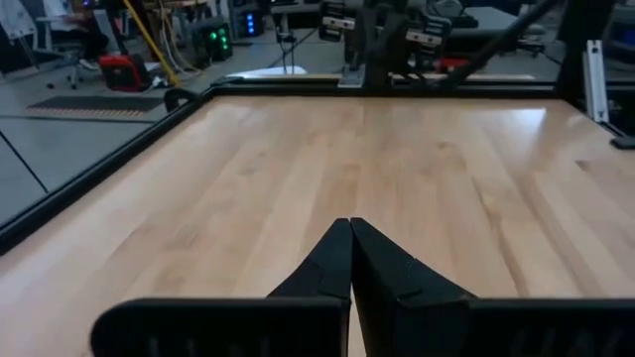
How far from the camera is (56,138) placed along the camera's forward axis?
9.173 ft

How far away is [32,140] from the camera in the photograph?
2800 mm

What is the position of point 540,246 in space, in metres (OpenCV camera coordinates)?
(0.210, 0.062, 0.304)

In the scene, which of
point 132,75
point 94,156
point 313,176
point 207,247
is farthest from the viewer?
point 132,75

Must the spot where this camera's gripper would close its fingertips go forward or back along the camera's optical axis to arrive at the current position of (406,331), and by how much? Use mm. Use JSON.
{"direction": "back", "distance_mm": 53}

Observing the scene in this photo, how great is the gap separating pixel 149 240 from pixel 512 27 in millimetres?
708

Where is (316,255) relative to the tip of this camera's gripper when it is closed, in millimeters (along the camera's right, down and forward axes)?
(-11, -1, -31)

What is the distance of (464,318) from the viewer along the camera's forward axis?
3.8 centimetres

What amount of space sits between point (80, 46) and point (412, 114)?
497.0cm

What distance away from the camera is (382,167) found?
1.451 feet

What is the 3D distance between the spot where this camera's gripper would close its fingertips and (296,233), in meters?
0.234

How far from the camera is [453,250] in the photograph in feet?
1.004

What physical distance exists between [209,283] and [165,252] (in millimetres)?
71

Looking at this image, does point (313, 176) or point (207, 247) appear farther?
point (313, 176)

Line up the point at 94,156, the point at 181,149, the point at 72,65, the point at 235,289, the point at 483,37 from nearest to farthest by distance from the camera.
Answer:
the point at 235,289, the point at 181,149, the point at 483,37, the point at 94,156, the point at 72,65

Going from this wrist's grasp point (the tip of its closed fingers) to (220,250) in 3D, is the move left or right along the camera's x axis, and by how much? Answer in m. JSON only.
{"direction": "left", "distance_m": 0.110}

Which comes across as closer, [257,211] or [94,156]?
[257,211]

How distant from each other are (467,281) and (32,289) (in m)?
0.390

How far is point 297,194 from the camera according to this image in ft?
1.301

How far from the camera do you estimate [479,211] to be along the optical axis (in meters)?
0.351

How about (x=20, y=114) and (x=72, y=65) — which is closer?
(x=20, y=114)

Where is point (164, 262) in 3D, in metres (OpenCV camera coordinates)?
(-0.152, 0.079, 0.311)

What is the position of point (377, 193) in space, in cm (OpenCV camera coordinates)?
(7.0, 1.5, 39.0)

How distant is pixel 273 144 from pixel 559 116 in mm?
503

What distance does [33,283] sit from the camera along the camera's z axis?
29.7 centimetres

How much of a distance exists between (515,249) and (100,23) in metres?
5.001

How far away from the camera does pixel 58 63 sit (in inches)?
184.92
